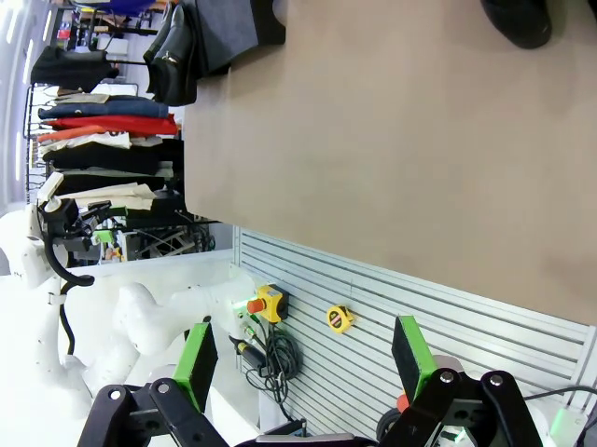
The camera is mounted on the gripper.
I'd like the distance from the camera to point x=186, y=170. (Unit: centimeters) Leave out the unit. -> 102.5
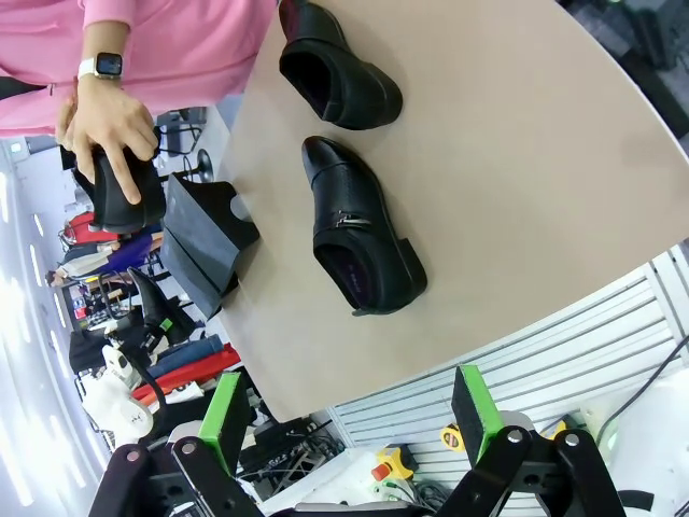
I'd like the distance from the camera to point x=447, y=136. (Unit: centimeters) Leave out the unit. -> 40.4
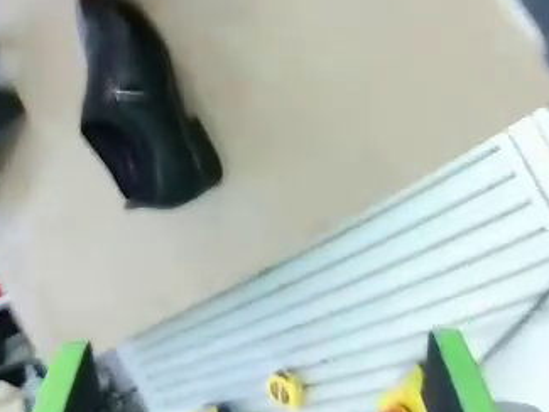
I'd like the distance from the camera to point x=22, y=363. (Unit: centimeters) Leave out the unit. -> 205.7
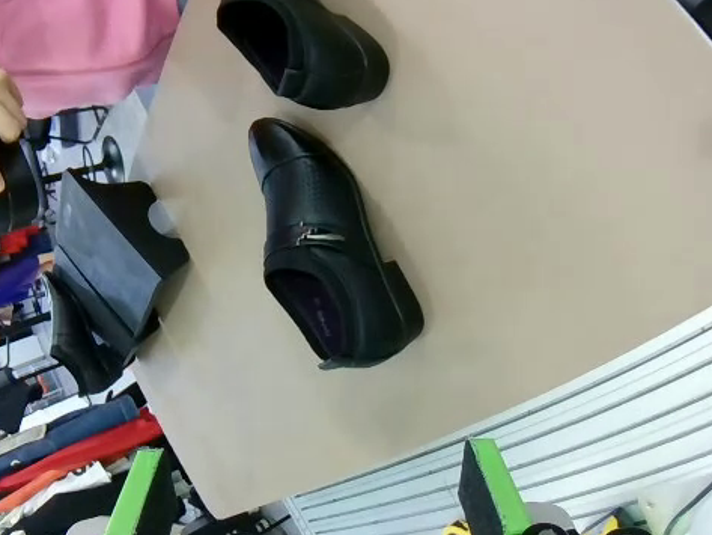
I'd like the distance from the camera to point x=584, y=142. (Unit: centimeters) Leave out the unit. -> 35.0
